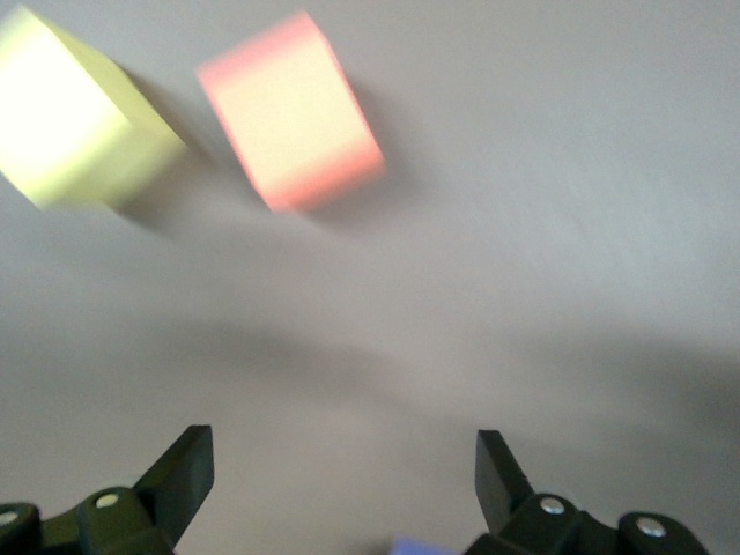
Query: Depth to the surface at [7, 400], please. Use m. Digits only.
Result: 0.289
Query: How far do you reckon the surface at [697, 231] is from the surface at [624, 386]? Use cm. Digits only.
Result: 10.1
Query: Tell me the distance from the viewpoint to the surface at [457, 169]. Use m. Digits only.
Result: 0.256
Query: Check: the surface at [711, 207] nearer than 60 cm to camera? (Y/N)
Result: Y
